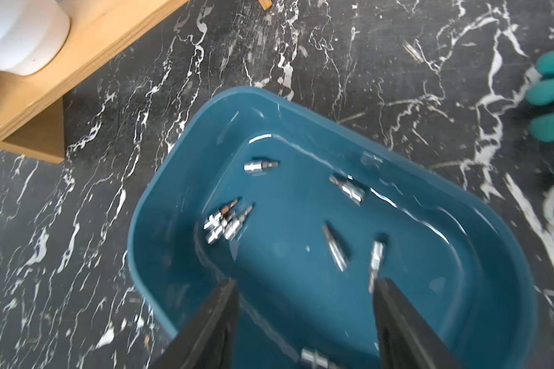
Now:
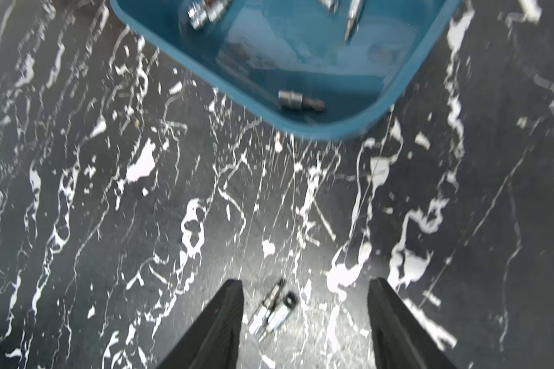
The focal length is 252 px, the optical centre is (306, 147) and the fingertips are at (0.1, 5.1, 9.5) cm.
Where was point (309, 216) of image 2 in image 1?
out of view
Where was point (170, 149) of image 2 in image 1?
out of view
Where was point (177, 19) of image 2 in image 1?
[193, 230]
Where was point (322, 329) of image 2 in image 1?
out of view
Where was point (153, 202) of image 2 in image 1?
out of view
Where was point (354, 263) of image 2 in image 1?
out of view
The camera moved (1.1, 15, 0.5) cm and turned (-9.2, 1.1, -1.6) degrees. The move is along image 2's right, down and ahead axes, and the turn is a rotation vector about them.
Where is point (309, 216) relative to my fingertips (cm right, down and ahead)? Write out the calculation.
Same point in image 1: out of view, so can't triangulate
Estimated depth ≈ 18.8 cm
Right of the camera ≈ 0.2 cm
Down from the camera ≈ 4.8 cm
From the fingertips = (right, down, depth) − fingertips = (0.2, 4.8, 18.8) − (0.1, 5.1, 9.5) = (0.1, -0.3, 9.3) cm
Would closing now pinch that exact spot? no
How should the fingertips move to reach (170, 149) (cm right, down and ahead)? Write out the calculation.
Same point in image 1: out of view, so can't triangulate
Estimated depth ≈ 23.5 cm
Right of the camera = (x − centre x) × depth ÷ focal length = (170 − 306) × 23.5 ÷ 252 = -12.7 cm
Down from the camera = (y − centre y) × depth ÷ focal length = (149 − 147) × 23.5 ÷ 252 = 0.2 cm
From the fingertips = (right, down, depth) − fingertips = (-12.7, 0.2, 23.5) − (0.1, 5.1, 9.5) = (-12.8, -4.9, 14.0) cm
Would closing now pinch that exact spot? no
